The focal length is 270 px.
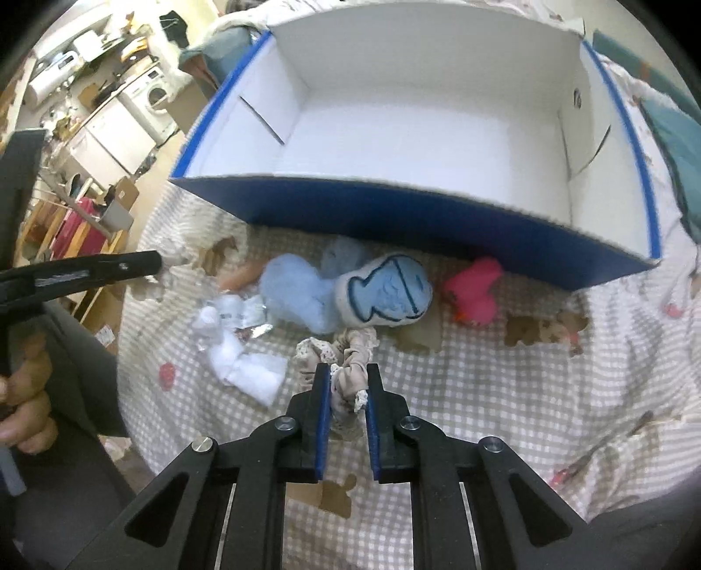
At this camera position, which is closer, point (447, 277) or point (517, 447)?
point (517, 447)

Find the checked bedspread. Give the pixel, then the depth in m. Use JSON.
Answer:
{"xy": [482, 395], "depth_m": 0.143}

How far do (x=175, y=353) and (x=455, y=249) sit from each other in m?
0.234

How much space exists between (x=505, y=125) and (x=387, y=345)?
256 mm

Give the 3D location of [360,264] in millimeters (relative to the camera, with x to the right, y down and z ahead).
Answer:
(9, -28, 190)

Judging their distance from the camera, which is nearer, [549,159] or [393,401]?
[393,401]

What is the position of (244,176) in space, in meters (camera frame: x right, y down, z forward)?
(-0.061, -0.075, 0.138)

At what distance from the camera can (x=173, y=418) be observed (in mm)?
172

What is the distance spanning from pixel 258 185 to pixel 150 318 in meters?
0.196

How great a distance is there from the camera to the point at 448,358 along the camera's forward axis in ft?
0.552

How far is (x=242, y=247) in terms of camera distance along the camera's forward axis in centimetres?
25.0

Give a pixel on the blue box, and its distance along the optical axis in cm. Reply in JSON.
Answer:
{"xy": [394, 219], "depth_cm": 15.3}

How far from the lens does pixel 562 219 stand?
17.7 cm

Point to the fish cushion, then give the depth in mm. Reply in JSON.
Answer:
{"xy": [386, 294], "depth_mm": 143}

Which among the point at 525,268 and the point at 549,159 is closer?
the point at 525,268

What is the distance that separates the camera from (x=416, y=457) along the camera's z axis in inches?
2.58

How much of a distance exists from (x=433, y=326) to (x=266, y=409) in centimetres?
12.9

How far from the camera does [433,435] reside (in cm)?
7.0

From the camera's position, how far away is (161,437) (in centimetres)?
18.1

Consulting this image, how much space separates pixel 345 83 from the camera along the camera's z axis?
0.264 meters
